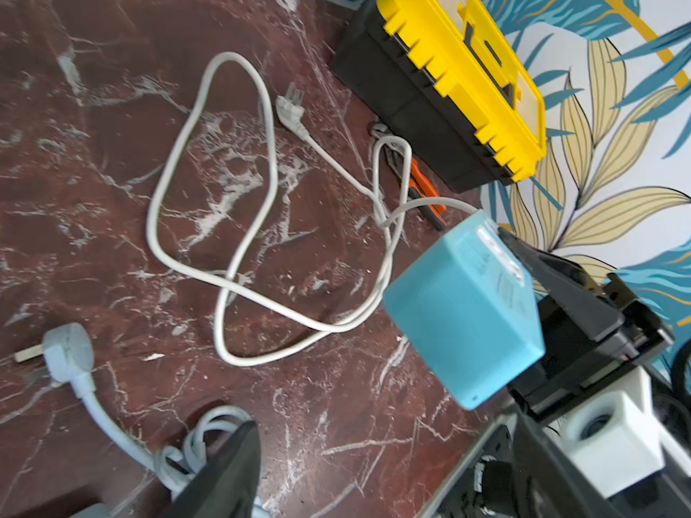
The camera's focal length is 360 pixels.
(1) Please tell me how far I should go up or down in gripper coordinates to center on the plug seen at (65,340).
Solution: Go 0.088 meters down.
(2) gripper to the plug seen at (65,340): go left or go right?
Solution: Pretty sure it's left.
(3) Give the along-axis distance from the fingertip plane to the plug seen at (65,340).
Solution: The plug seen at (65,340): 0.126 meters.
